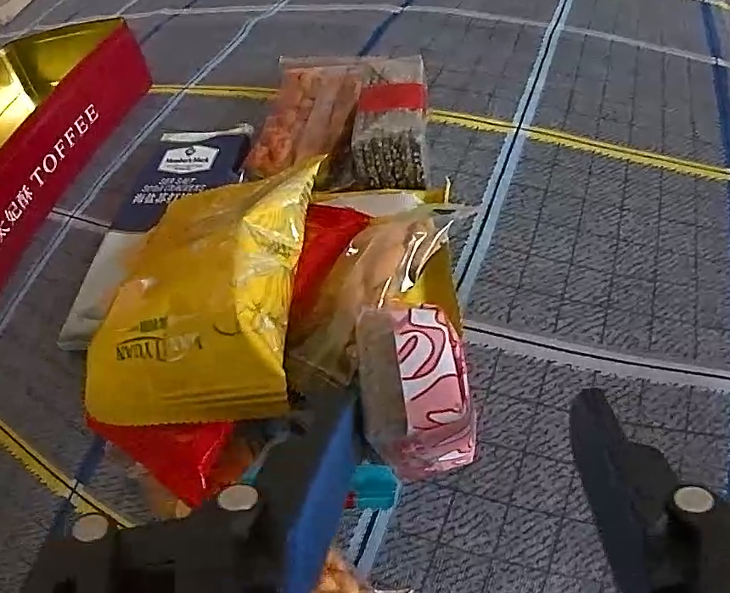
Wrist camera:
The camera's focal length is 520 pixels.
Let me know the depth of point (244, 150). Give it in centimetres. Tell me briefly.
The camera sees point (244, 150) at a depth of 23.0 cm.
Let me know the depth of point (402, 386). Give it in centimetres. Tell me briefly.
The camera sees point (402, 386) at a depth of 11.2 cm.
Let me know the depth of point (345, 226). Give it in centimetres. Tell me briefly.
The camera sees point (345, 226) at a depth of 17.1 cm.
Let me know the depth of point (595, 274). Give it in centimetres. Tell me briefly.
The camera sees point (595, 274) at a depth of 17.7 cm.
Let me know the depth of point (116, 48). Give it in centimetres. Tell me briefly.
The camera sees point (116, 48) at a depth of 27.1 cm.
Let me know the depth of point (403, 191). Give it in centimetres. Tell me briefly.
The camera sees point (403, 191) at a depth of 19.1 cm.
